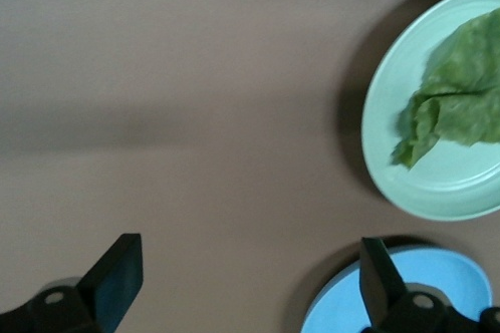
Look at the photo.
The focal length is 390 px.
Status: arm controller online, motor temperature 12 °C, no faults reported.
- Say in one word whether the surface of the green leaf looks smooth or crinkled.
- Crinkled
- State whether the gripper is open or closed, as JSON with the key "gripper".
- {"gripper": "open"}
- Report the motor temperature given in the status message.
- 12 °C
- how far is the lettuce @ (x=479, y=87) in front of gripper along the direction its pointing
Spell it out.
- six inches
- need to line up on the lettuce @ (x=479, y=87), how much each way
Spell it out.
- right by seven inches, up by three inches
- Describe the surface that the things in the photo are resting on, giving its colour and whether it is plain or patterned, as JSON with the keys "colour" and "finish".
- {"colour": "greyish brown", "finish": "plain"}
